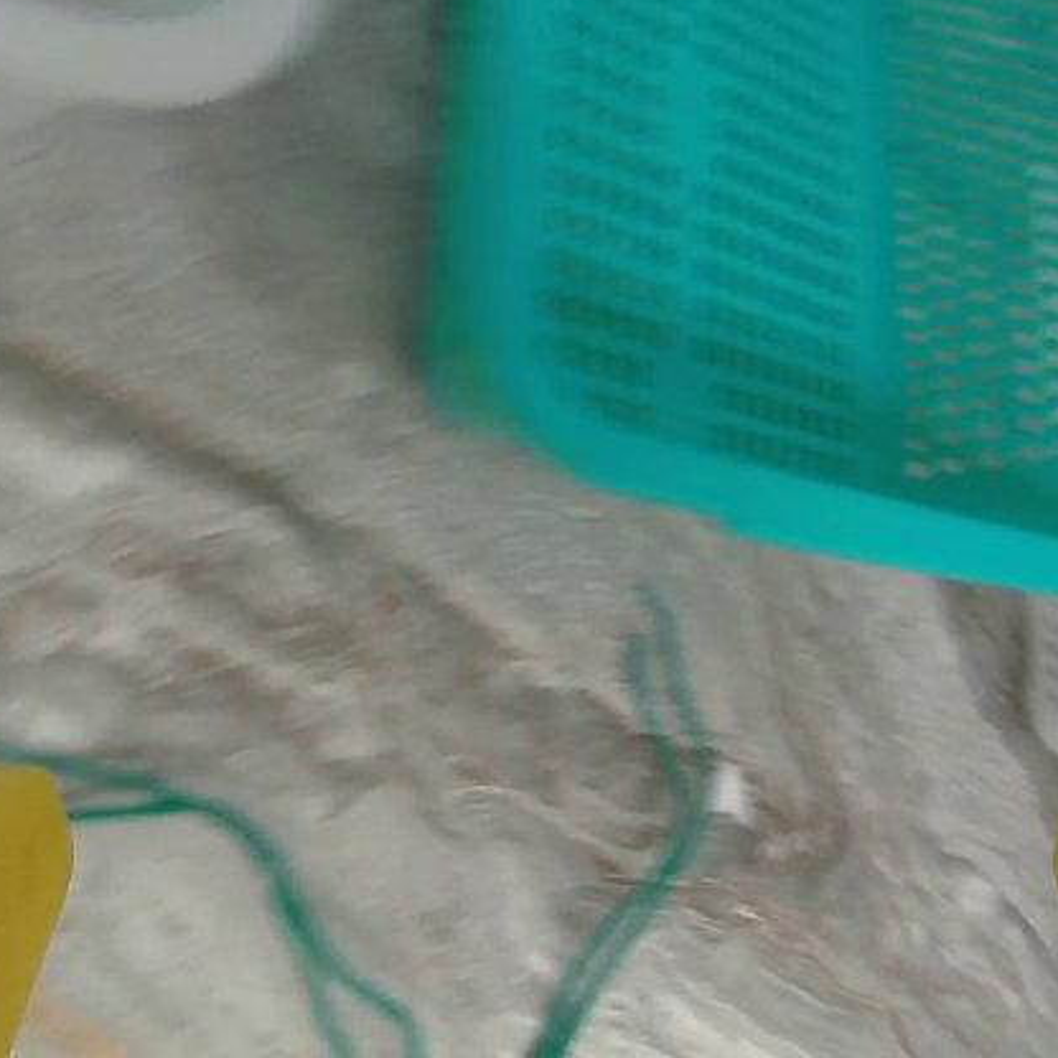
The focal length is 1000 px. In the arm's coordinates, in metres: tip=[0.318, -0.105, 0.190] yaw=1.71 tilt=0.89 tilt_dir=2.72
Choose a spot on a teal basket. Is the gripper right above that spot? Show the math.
Teal basket: at (802, 255)
Spot straight below the gripper: (151, 765)
Offset right in the picture ~ 0.219 m
Offset up in the picture ~ 0.186 m
Picture right, in the arm's axes = (cos(yaw), sin(yaw)) = (cos(1.71), sin(1.71)) = (-0.139, 0.990)
Picture up, in the arm's axes = (-sin(yaw), cos(yaw)) = (-0.990, -0.139)
Move = offset right * picture right + offset up * picture up = 0.219 * (-0.139, 0.990) + 0.186 * (-0.990, -0.139) = (-0.215, 0.191) m
Target = tip + move = (0.318, -0.105) + (-0.215, 0.191) = (0.103, 0.086) m
Length of the move = sqrt((-0.215)**2 + 0.191**2) = 0.288 m
Lined up (within 0.02 m)? 0.288 >= 0.02, so no
